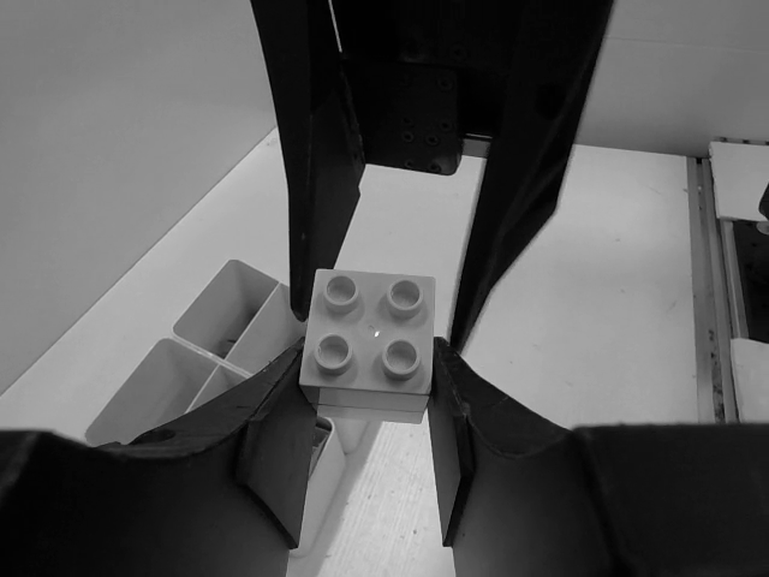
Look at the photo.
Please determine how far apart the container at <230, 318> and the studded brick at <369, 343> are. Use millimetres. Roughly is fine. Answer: 366
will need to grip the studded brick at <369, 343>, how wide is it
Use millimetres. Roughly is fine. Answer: 31
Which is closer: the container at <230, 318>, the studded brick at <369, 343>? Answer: studded brick
